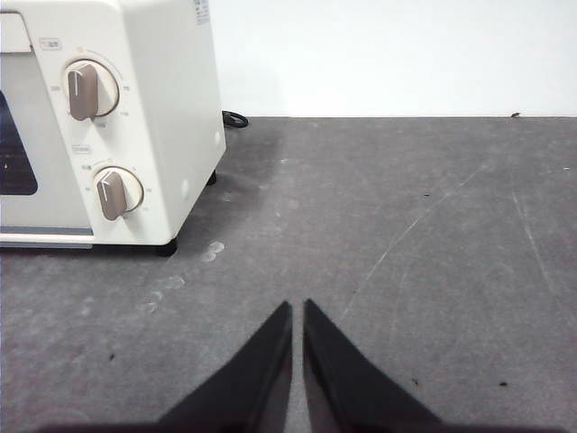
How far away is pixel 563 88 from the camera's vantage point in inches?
25.76

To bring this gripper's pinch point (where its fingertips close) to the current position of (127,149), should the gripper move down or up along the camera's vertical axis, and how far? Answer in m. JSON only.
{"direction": "up", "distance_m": 0.076}

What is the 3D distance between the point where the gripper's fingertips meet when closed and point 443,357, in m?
0.180

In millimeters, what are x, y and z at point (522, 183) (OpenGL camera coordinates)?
(261, 36, -470)

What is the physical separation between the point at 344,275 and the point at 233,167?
0.822 feet

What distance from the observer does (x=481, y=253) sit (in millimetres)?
357

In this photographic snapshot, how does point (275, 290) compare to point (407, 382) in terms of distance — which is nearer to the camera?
point (407, 382)

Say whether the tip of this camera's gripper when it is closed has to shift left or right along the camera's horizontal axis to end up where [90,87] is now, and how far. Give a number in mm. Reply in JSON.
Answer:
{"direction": "left", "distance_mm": 130}

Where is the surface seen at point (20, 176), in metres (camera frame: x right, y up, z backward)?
(-0.209, 0.030, -0.310)

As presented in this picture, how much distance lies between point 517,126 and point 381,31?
0.848 ft

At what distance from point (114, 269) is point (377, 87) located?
1.651 ft

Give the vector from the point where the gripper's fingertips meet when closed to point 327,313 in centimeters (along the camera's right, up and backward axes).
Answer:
(2.2, -4.2, -17.5)

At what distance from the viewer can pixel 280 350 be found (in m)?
0.090

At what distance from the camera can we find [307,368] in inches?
4.16

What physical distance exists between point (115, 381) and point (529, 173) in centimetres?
48.6

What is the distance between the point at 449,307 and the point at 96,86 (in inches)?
11.30

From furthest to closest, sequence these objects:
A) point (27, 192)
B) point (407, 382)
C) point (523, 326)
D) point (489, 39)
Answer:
1. point (489, 39)
2. point (27, 192)
3. point (523, 326)
4. point (407, 382)

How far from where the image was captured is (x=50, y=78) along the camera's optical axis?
10.41 inches

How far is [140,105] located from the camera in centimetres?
27.2

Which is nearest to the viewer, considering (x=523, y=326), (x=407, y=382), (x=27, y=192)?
(x=407, y=382)

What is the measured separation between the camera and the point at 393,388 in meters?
0.075

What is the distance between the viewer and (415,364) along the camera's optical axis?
10.18 inches

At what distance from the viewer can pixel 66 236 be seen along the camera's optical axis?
334 millimetres

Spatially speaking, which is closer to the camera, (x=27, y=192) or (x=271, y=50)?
(x=27, y=192)

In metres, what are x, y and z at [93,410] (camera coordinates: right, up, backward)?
(-0.116, -0.113, -0.235)

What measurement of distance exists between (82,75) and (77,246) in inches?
6.22
